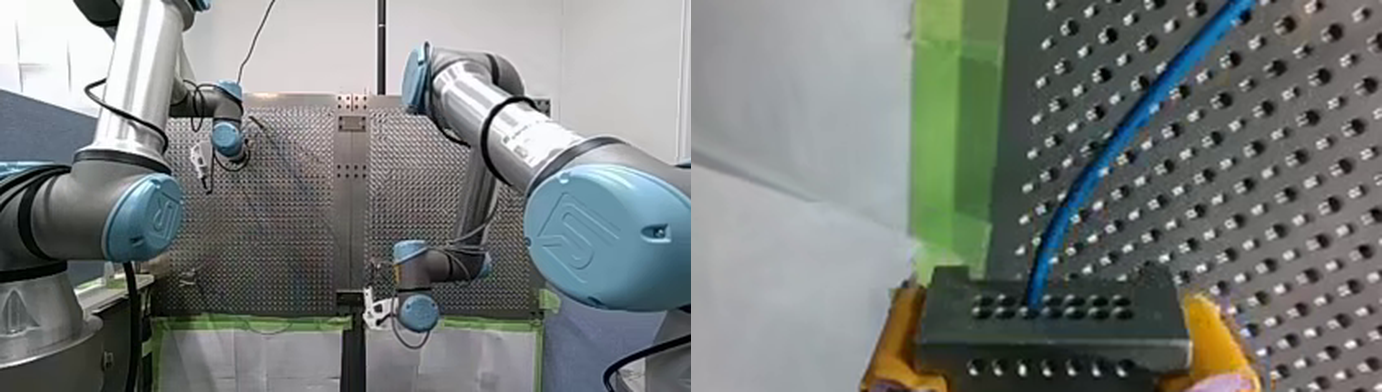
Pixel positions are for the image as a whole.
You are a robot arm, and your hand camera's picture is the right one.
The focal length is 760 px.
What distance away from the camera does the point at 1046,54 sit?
387 millimetres

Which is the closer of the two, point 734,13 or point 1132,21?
point 1132,21

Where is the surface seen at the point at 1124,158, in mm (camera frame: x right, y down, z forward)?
(46, -20, 393)

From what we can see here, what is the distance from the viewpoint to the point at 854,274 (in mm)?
484

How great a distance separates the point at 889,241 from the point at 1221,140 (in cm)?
20.7

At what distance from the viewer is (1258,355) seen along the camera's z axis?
40.9cm

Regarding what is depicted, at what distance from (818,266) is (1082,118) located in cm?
21.0

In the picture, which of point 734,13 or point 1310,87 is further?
point 734,13

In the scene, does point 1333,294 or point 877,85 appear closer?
point 1333,294

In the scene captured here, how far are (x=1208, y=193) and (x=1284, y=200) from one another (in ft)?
0.120

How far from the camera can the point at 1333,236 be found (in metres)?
0.372

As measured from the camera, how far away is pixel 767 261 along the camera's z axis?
0.507m

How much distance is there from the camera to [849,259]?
0.480m

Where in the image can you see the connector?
(1054,322)

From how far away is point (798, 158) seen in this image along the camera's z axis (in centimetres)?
46.3

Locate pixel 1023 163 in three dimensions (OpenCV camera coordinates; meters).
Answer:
(-0.007, -0.018, 0.413)

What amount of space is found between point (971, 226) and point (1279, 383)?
0.626 feet

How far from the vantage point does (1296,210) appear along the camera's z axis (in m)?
0.373
